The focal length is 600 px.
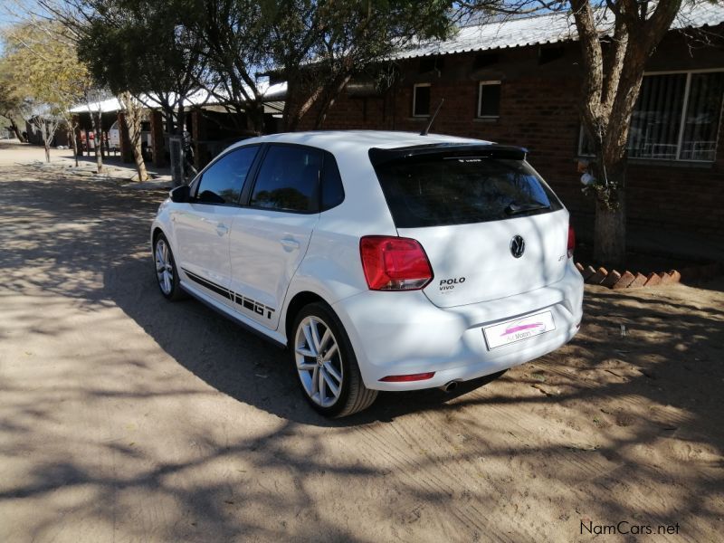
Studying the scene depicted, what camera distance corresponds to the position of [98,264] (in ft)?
24.8

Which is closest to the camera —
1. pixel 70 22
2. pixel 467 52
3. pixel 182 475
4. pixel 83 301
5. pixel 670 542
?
pixel 670 542

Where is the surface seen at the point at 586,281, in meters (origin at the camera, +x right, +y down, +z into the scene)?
(2.49, 0.12, 6.61)

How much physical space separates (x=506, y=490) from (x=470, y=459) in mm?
315

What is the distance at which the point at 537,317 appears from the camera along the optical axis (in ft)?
11.6

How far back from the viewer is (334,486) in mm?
3000

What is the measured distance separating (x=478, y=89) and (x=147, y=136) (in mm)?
21800

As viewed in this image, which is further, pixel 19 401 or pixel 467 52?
pixel 467 52

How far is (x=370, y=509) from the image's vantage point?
2.83 meters

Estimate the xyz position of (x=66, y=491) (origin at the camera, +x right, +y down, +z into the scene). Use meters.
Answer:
(-1.44, 1.08, 2.92)

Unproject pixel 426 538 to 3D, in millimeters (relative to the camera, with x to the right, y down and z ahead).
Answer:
(285, 1176, 2627)

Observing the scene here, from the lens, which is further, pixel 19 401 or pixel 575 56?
pixel 575 56

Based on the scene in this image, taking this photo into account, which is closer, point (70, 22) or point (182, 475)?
point (182, 475)

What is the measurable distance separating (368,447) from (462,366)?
701 mm

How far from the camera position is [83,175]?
2242cm

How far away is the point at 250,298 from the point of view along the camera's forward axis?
4246 millimetres

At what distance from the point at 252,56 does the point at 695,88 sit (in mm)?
6982

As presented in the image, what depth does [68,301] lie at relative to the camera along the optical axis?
5969mm

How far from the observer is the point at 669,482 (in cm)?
302

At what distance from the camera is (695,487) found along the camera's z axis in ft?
9.78

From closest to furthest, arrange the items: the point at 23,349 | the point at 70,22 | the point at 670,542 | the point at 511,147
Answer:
the point at 670,542, the point at 511,147, the point at 23,349, the point at 70,22

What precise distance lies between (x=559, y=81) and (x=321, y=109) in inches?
169

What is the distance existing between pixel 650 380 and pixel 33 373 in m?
4.38
